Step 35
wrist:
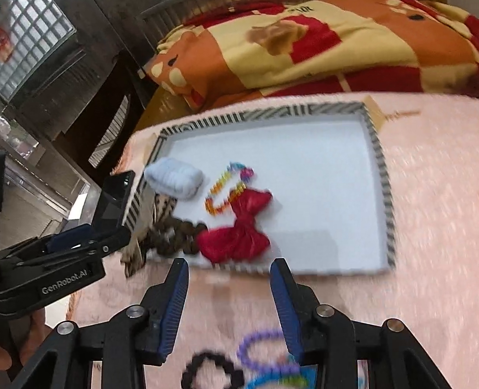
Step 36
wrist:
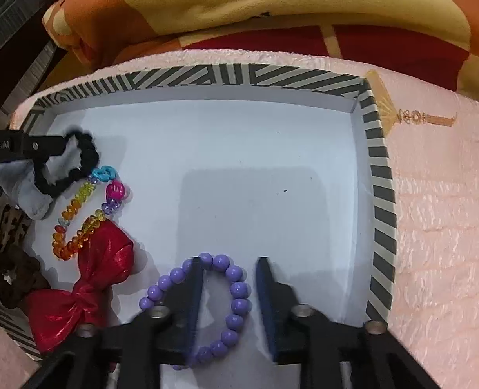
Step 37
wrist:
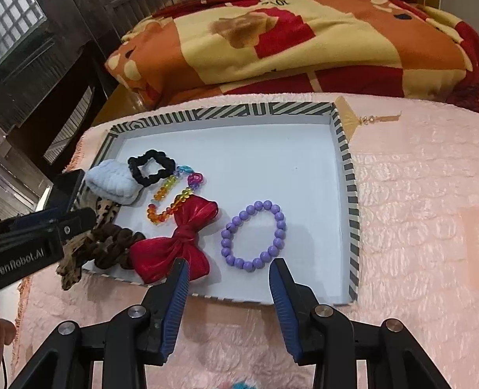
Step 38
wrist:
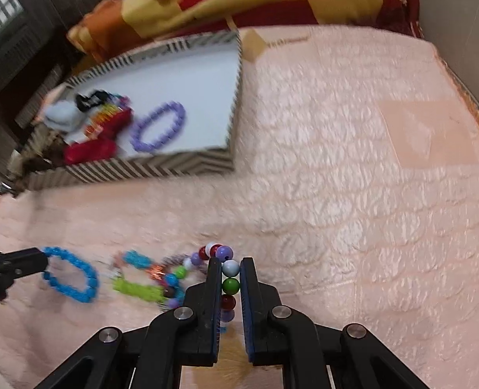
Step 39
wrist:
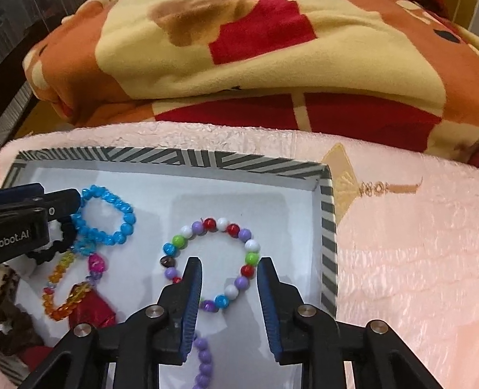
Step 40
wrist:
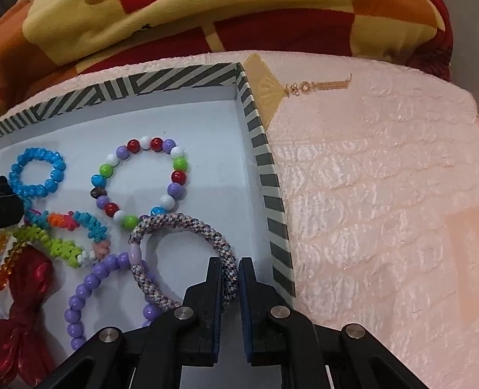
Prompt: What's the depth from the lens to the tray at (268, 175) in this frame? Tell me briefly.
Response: Estimated at 12.0 cm.

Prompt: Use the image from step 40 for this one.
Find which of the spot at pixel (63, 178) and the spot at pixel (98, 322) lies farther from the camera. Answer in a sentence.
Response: I'd go with the spot at pixel (63, 178).

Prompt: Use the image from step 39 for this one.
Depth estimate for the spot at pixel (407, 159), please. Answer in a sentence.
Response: Its depth is about 18.6 cm.

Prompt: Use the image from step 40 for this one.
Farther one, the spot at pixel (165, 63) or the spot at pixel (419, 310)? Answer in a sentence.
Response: I'd go with the spot at pixel (165, 63).

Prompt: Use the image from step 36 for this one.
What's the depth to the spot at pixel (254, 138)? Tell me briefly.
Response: Estimated at 16.4 cm.

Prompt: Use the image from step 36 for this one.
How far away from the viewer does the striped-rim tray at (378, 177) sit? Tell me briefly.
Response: Maybe 11.7 cm.

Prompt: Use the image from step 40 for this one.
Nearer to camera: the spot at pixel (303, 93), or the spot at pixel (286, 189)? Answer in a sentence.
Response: That would be the spot at pixel (286, 189).

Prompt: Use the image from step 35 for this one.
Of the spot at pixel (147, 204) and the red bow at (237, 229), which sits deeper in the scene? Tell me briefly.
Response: Farther: the spot at pixel (147, 204)

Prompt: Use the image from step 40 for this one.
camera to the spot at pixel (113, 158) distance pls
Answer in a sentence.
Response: That's 15.1 cm.

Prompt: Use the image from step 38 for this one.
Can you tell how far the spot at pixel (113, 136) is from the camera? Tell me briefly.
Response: Around 25.5 cm.

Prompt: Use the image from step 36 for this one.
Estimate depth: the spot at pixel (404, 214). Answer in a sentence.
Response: The depth is 13.5 cm.

